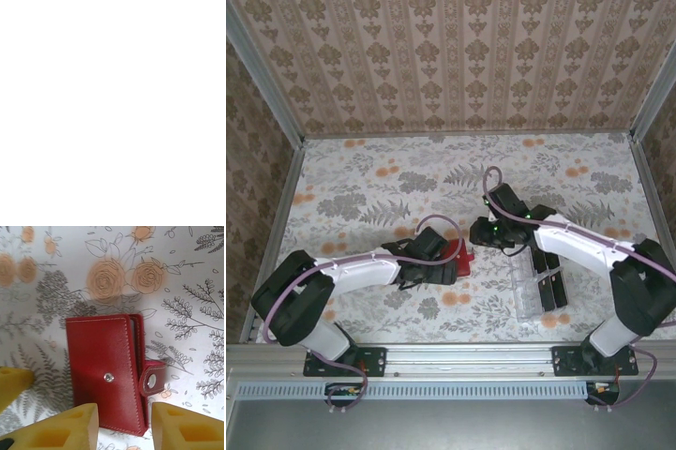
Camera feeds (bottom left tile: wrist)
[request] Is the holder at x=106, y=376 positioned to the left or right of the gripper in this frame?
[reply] left
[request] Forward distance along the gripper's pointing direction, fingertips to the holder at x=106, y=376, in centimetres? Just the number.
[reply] 8.1
